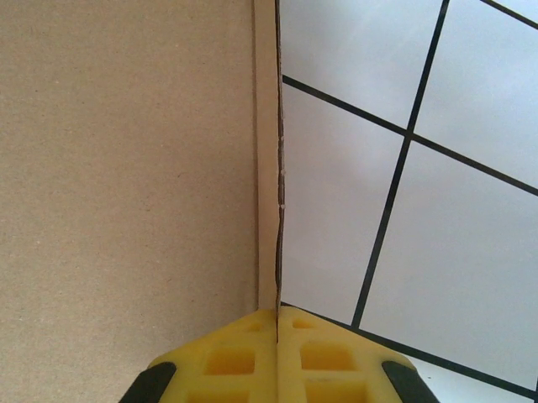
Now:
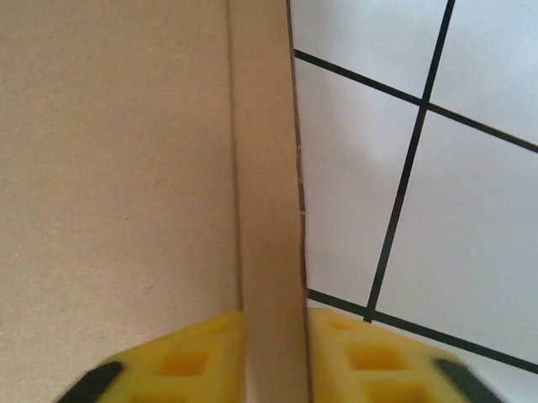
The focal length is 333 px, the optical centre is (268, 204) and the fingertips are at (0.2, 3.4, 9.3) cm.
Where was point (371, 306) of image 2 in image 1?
[356, 324]
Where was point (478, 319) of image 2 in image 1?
[453, 336]
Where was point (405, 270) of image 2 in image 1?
[388, 288]
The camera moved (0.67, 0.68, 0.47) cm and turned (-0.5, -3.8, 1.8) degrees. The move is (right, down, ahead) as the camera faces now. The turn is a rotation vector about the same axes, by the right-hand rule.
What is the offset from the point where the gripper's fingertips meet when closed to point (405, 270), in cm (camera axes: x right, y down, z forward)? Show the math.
Same point in image 1: (388, 288)
Lens distortion: small
Without the rotation = (388, 288) rotated by (0.5, 3.8, -1.8) degrees = (416, 283)
Disparity in y = 283 − 270 = 13 px
Pixels from centre = 283 − 204 = 79 px
Depth = (focal length × move down − pixels from centre × move ahead) ÷ disparity = (333 × 0.68 − 79 × 0.47) ÷ 13 = (226.44 − 37.13) ÷ 13 = 189.31 ÷ 13 = 14.6 cm
Right of the camera = (x − centre x) × depth ÷ focal length = (405 − 268) × 14.6 ÷ 333 = 6.0 cm
Down from the camera = (y − centre y) × depth ÷ focal length = (270 − 204) × 14.6 ÷ 333 = 2.9 cm
Offset = (right, down, depth) − fingertips = (6.0, 2.9, 14.6) − (0.2, 3.4, 9.3) = (5.8, -0.5, 5.3) cm
Between the fingers? no
